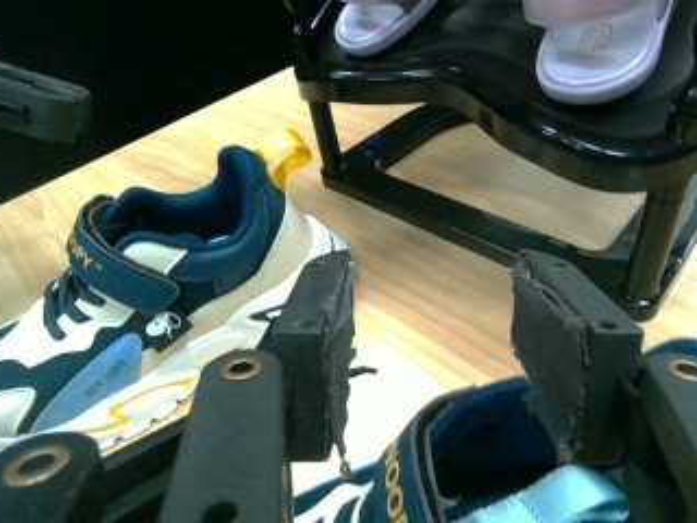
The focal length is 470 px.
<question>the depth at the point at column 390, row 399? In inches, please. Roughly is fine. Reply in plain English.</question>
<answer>The distance between the lens and the point at column 390, row 399 is 10 in.</answer>
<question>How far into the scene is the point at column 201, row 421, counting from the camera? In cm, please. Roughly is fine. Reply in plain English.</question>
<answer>The point at column 201, row 421 is at a depth of 6 cm.</answer>
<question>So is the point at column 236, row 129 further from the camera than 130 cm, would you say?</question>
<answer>No</answer>
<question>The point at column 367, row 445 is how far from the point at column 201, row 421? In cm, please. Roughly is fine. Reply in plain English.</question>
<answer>Between the point at column 201, row 421 and the point at column 367, row 445, the distance is 18 cm.</answer>
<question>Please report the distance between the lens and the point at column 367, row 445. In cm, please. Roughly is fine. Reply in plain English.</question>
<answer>The point at column 367, row 445 has a depth from the camera of 23 cm.</answer>
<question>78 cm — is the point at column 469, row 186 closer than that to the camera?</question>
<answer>Yes</answer>
